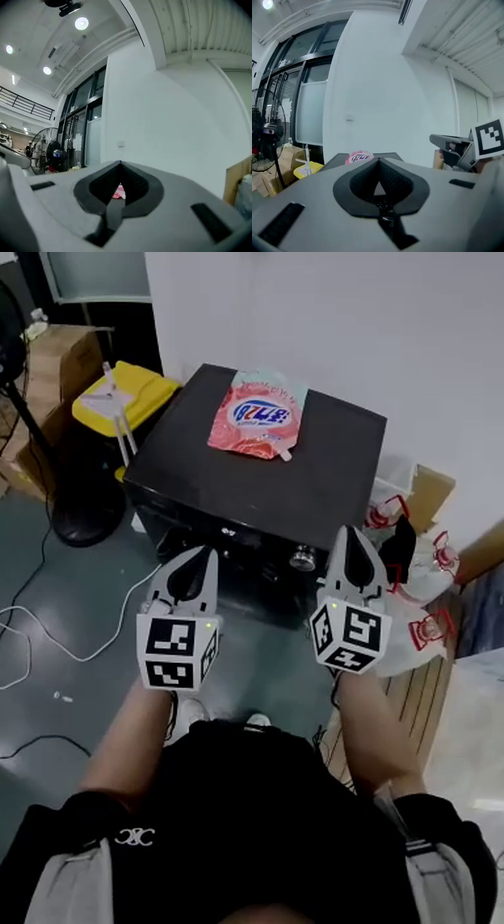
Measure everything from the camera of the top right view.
(1) Estimate how far from the lens the bag at (360,157) is. I need it in m.
Solution: 0.561
(2) is the camera less than 2 m away from the spot at (369,140)
Solution: Yes
(3) How far away from the viewer does the spot at (375,100) sit? I need it in m.
Solution: 1.043
(4) The bag at (360,157) to the spot at (369,140), how far? I need it in m.
Solution: 0.491
(5) Depth to the spot at (363,96), please. I need it in m.
Solution: 1.025
